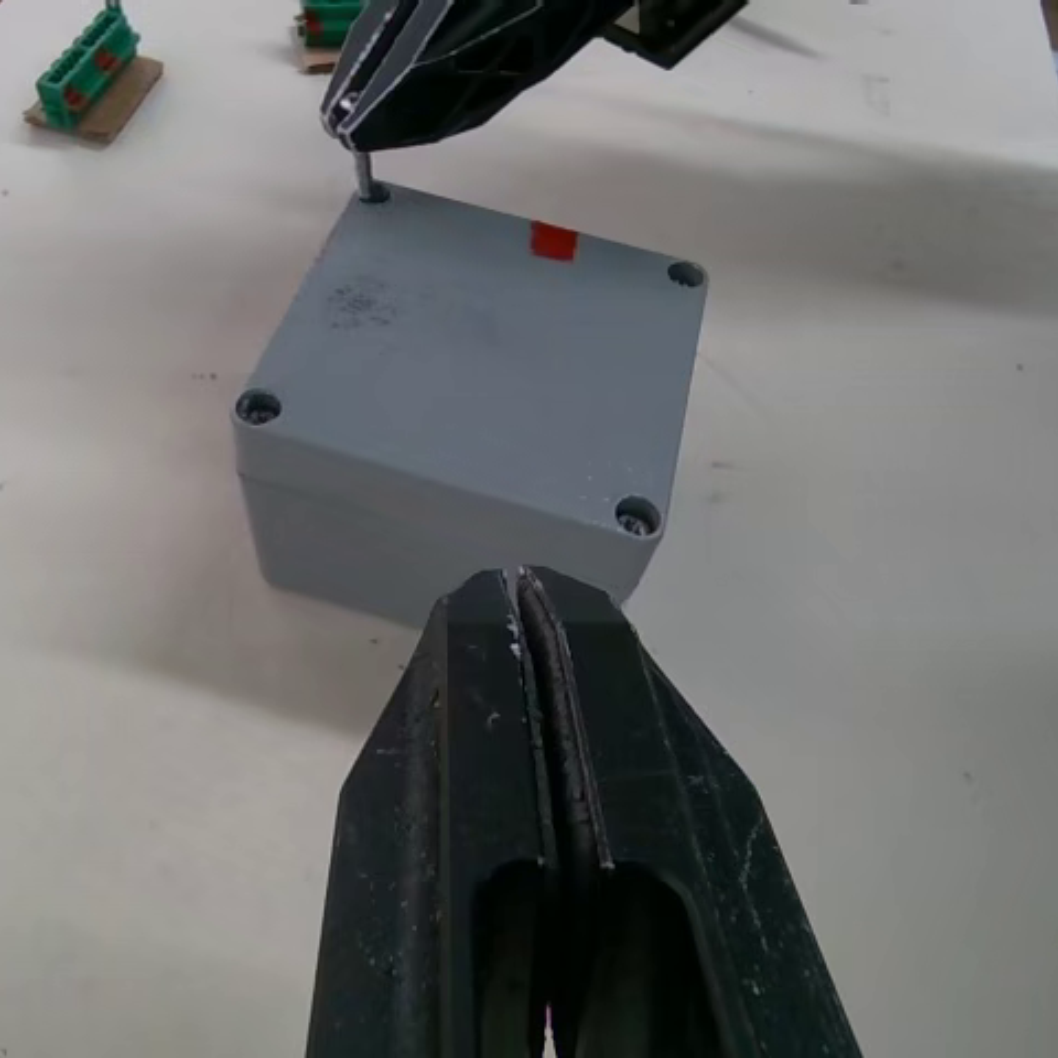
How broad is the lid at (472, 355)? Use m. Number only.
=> 0.073
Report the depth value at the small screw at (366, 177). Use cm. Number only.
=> 17.7
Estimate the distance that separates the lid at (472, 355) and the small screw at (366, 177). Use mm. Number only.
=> 50
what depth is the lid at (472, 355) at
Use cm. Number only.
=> 15.6
